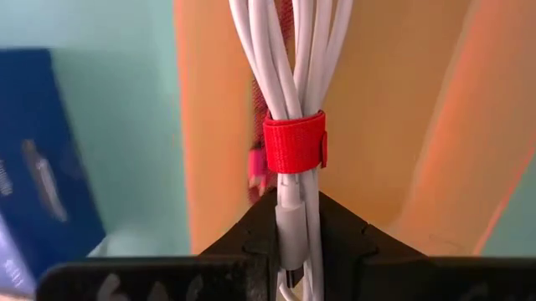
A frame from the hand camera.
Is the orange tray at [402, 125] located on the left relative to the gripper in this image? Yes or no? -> no
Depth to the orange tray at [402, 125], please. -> around 165 millimeters
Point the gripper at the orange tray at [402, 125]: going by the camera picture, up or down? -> up
